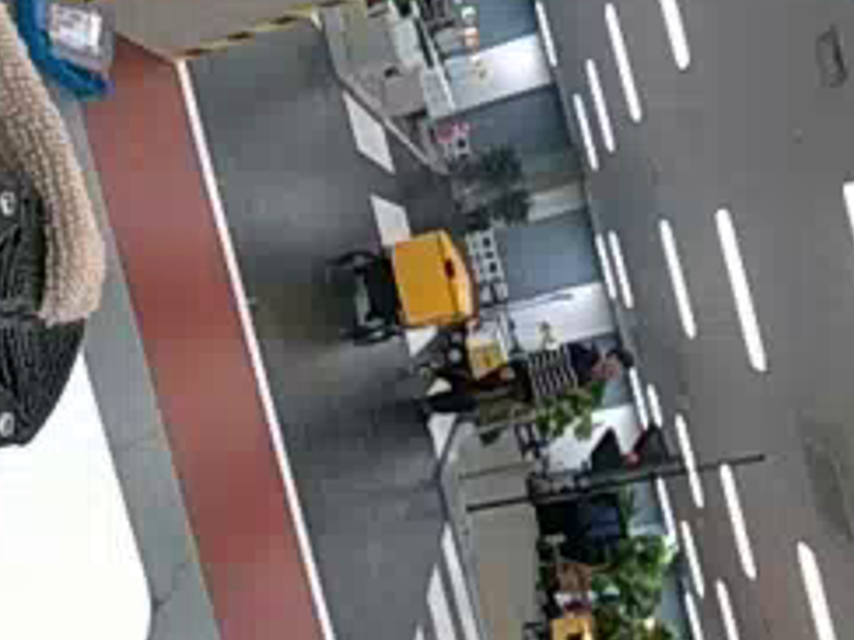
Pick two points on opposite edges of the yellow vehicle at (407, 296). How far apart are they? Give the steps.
Actual span ~ 50.8 cm
Endpoints: (396, 247), (414, 326)
Span in pixels = sqrt((414 - 396)**2 + (326 - 247)**2) = 81 px
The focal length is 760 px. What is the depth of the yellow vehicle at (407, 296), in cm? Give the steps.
Distance from the camera = focal length * actual span / span in pixels = 760 * 50.8 / 81 = 476.6 cm
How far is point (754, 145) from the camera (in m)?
4.891
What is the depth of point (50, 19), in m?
2.042
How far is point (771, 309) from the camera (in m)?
5.395
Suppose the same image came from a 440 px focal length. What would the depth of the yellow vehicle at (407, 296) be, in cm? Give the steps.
Distance from the camera = focal length * actual span / span in pixels = 440 * 50.8 / 81 = 276.0 cm
